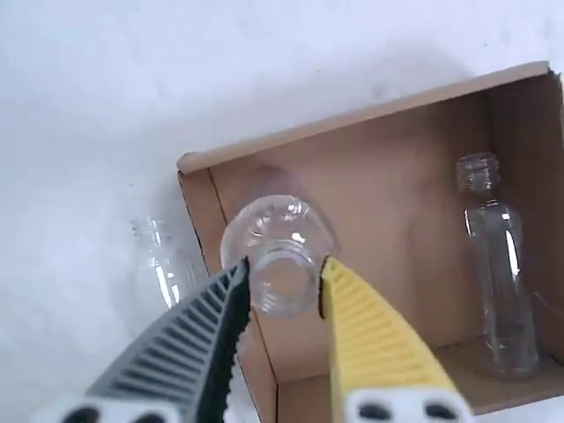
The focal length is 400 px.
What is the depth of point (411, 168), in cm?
20.3
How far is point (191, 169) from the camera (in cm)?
15.3
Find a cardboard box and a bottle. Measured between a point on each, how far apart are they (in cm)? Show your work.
Cardboard box: at (374, 166), depth ≈ 20.2 cm
Bottle: at (494, 231), depth ≈ 20.4 cm
Gap in the image plane ≈ 6.9 cm
Depth gap = 20.4 − 20.2 = 0.2 cm
Straight-line distance = √(gap in the image plane² + depth gap²) = √(6.9² + 0.2²) = 6.9 cm
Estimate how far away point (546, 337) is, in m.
0.21
